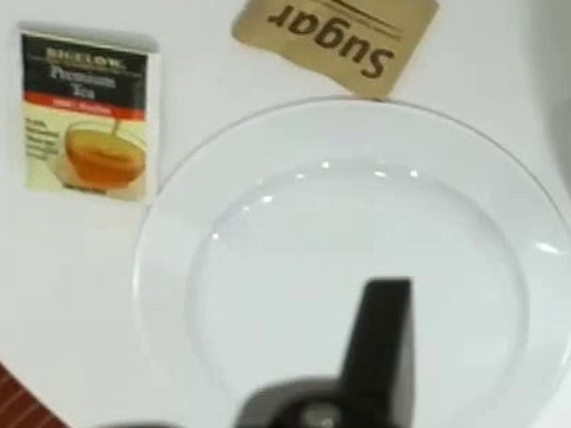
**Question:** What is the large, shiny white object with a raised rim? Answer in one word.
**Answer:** Plate

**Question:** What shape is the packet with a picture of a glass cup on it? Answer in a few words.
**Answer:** Roughly rectangular

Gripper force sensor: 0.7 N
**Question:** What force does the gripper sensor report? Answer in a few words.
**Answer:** 0.7 N

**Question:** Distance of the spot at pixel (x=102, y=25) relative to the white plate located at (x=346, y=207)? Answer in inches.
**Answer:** 4.5 inches

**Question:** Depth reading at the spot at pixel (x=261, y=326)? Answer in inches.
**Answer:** 17.4 inches

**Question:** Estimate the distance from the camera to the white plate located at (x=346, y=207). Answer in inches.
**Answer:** 16.2 inches

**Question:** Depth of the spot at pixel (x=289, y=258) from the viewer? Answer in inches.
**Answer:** 16.8 inches

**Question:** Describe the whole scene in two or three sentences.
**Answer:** An empty white plate sits on a white surface, with a Bigelow tea packet to its left and a brown sugar packet above it. A dark, blurry part of the gripper reaches in from the bottom edge. A bit of reddish-brown shows in the lower left corner.

